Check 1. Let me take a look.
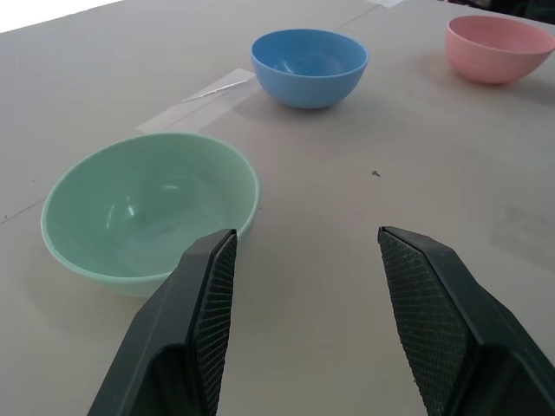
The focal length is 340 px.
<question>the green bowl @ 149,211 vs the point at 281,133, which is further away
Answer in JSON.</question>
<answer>{"result": "point at 281,133"}</answer>
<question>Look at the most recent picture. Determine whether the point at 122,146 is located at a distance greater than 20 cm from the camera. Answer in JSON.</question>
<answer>{"result": true}</answer>
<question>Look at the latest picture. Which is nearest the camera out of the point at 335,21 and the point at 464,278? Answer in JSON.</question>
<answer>{"result": "point at 464,278"}</answer>
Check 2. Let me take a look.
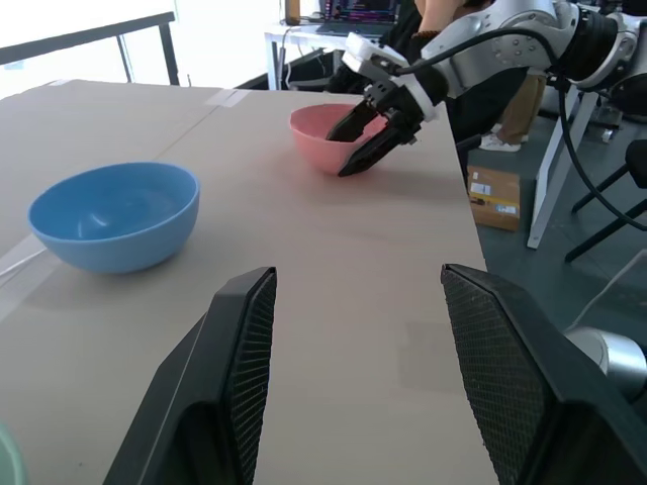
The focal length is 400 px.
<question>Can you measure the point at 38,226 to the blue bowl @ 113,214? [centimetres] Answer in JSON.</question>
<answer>{"result_cm": 7.2}</answer>
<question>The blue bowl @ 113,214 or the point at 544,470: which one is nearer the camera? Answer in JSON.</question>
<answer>{"result": "point at 544,470"}</answer>
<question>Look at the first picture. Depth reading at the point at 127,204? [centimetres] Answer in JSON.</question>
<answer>{"result_cm": 27.0}</answer>
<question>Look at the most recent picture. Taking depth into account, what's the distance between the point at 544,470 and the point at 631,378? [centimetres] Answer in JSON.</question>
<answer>{"result_cm": 36.1}</answer>
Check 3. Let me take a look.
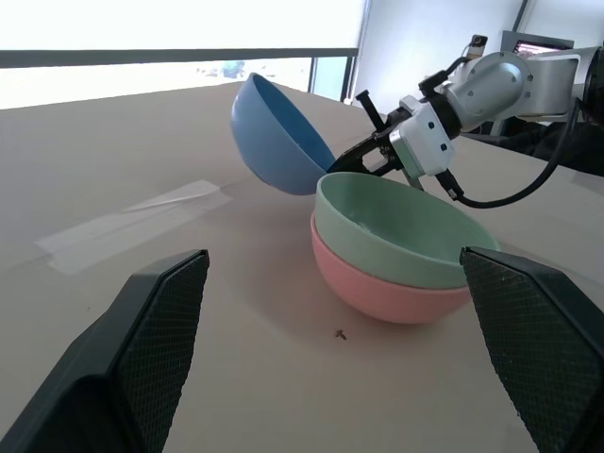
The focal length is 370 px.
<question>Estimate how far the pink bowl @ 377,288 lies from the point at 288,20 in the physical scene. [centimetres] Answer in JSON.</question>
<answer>{"result_cm": 122.5}</answer>
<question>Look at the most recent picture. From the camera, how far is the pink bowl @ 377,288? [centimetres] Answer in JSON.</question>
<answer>{"result_cm": 23.7}</answer>
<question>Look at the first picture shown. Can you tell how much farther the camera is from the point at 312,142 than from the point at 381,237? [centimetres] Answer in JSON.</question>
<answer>{"result_cm": 25.6}</answer>
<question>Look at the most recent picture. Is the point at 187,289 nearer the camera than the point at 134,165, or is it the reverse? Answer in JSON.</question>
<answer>{"result": "point at 187,289"}</answer>
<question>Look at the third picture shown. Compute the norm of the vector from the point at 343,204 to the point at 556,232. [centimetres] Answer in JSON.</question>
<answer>{"result_cm": 29.5}</answer>
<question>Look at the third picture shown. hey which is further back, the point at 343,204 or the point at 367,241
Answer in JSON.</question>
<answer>{"result": "point at 343,204"}</answer>
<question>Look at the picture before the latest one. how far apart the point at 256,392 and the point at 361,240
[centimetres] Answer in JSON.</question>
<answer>{"result_cm": 31.1}</answer>
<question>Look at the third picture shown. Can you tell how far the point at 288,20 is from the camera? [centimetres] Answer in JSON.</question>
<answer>{"result_cm": 121.8}</answer>
